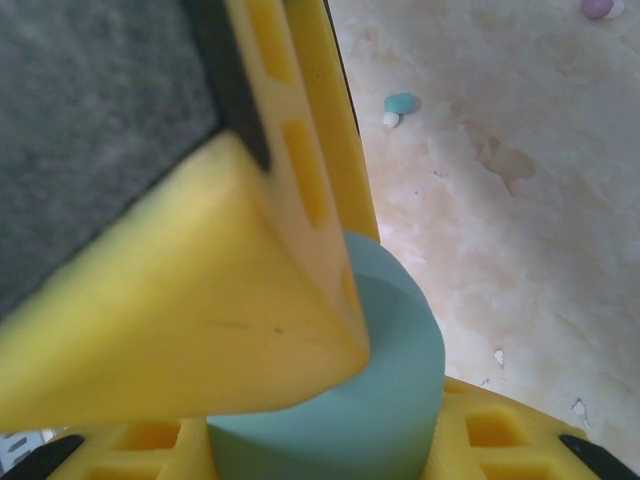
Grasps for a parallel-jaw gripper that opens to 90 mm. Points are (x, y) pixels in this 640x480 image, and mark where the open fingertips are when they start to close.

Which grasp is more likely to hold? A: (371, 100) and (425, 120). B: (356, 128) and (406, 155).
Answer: A

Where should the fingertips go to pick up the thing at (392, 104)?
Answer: [[390, 89], [406, 133]]

